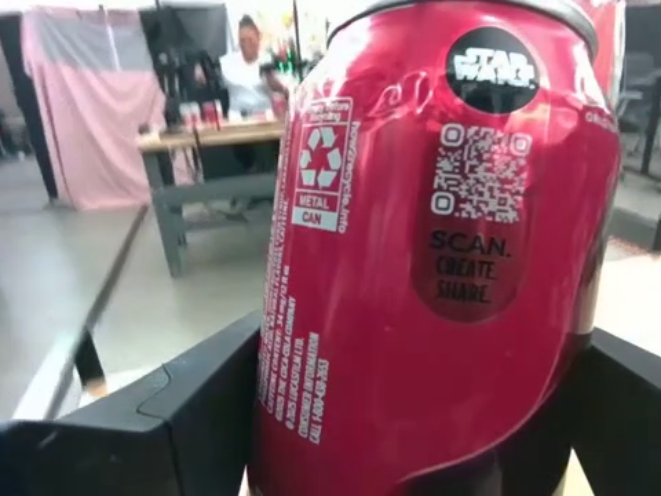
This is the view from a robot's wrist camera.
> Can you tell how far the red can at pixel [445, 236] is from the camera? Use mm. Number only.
62
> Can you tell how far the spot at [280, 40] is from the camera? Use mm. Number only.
3624
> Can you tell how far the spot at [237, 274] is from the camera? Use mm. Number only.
2732
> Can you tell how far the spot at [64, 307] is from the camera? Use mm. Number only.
2502
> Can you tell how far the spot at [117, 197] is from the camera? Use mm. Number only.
4280
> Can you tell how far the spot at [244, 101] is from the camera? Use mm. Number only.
3068
